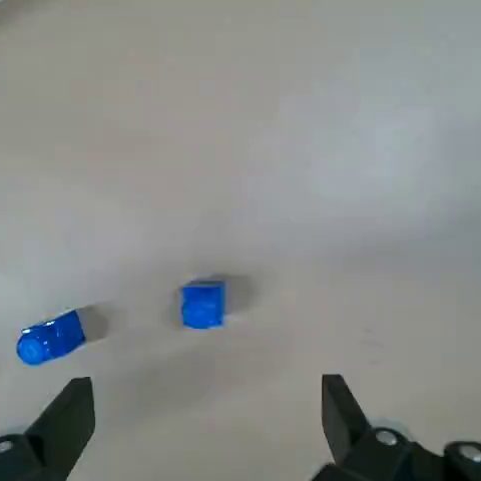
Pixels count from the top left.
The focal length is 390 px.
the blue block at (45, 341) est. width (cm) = 3.1
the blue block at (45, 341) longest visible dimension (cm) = 5.7
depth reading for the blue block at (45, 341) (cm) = 31.5
